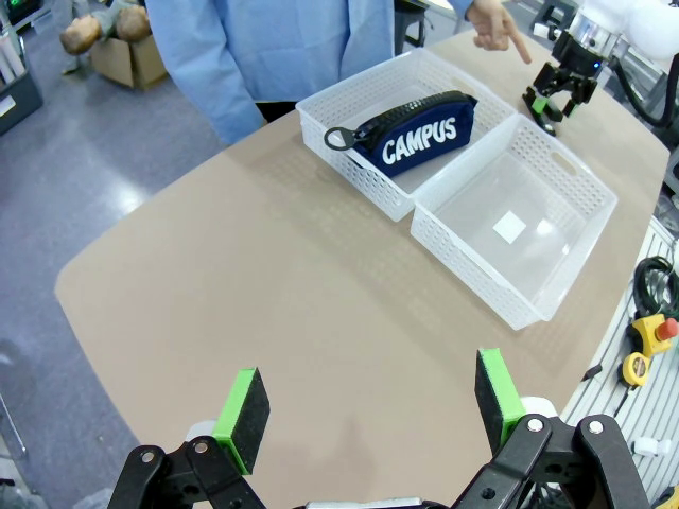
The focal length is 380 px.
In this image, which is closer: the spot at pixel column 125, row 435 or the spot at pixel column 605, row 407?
the spot at pixel column 605, row 407
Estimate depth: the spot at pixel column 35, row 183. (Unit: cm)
156.4 cm
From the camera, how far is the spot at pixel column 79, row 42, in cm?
148.7 cm
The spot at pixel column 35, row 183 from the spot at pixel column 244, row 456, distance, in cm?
221.8 cm
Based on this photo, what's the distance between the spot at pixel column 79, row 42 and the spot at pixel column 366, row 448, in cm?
228.7 cm
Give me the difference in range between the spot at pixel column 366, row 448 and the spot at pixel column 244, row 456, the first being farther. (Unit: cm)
27.1 cm
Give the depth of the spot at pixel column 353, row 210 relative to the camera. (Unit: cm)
52.0 cm
